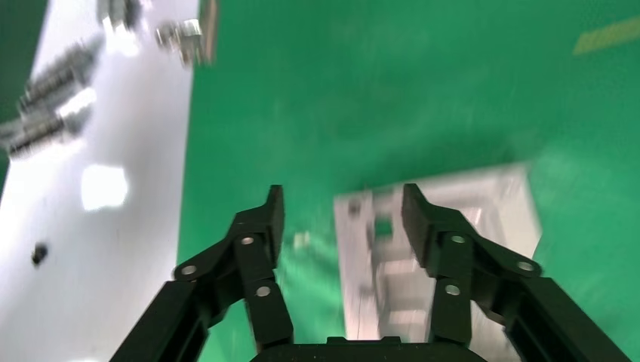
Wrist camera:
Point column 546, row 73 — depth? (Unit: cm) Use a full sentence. From the viewpoint of this photo, point column 546, row 73 is 21.7cm away.
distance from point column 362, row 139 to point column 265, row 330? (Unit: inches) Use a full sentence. The distance separating point column 362, row 139 and point column 265, row 330 is roughly 8.0in.
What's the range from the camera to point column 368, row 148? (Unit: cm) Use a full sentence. From where the picture was taken, point column 368, row 148 is about 26.2cm away.
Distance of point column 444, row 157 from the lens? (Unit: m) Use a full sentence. Measured from the camera, point column 444, row 157 is 0.239m away.
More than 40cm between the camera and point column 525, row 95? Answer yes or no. no
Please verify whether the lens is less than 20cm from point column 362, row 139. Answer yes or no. no
